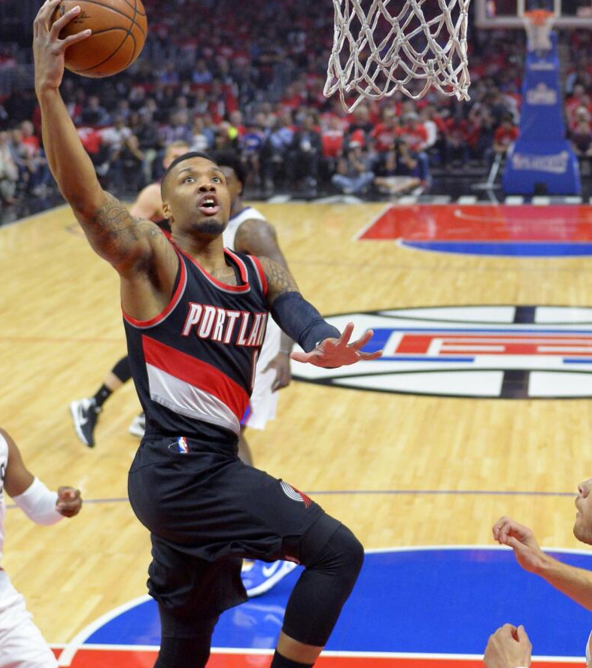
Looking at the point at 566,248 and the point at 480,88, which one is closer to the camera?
the point at 566,248

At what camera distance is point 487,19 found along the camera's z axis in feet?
73.5

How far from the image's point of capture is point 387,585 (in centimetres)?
638

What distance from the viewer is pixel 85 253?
1665 centimetres

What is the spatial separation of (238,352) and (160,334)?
231 mm

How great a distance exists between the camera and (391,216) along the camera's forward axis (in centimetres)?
2006

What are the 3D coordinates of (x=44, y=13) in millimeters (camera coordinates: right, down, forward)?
(-633, -803, 3466)

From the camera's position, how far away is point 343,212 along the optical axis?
67.3 feet

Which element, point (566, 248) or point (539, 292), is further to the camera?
point (566, 248)

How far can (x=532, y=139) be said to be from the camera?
21.6m

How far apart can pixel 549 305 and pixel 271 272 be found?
9472mm

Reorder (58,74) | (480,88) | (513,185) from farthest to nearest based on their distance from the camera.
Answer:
(480,88)
(513,185)
(58,74)

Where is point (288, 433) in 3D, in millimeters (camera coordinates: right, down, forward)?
(-50, 660, 9033)

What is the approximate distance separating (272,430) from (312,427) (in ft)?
0.89

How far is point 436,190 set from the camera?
908 inches

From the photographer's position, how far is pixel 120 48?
3729 millimetres

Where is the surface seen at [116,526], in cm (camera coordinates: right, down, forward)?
(-96, 103, 726)

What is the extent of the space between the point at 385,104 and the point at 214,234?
22222 mm

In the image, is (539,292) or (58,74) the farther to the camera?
(539,292)

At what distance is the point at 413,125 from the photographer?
23.5 meters

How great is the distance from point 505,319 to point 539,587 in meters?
6.24

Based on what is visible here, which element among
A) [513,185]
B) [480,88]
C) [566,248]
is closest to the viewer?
[566,248]

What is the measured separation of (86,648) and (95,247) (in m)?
2.68
